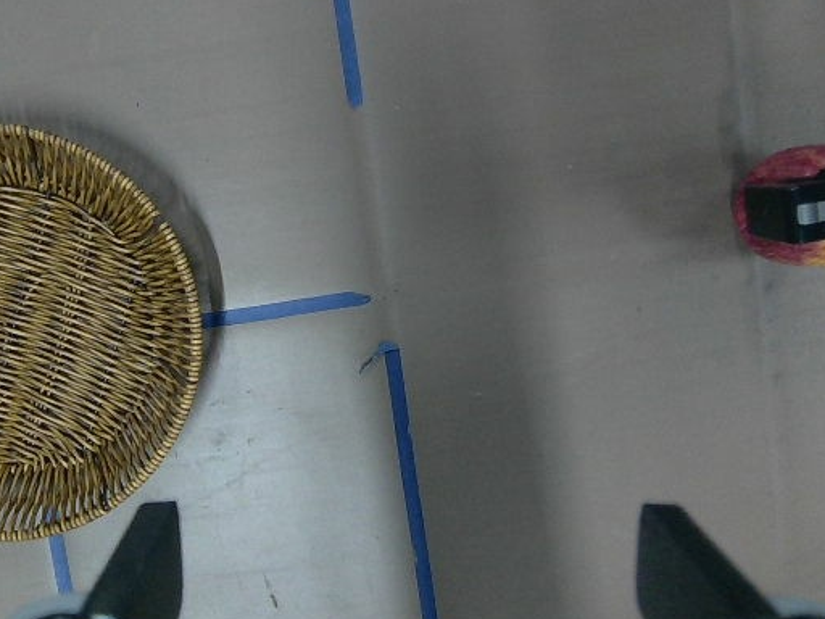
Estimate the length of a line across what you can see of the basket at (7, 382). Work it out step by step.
True size ≈ 25.0 cm
Endpoints: (7, 126), (7, 539)
Size in pixels = 539 − 126 = 413 px
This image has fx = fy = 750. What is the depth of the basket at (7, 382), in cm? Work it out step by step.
Distance = focal length × true size ÷ size in pixels = 750 × 25.0 ÷ 413 = 45.4 cm
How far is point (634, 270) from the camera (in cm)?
47.3
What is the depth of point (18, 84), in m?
0.465
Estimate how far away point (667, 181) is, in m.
0.469
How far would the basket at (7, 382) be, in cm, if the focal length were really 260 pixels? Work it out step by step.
Distance = focal length × true size ÷ size in pixels = 260 × 25.0 ÷ 413 = 15.7 cm
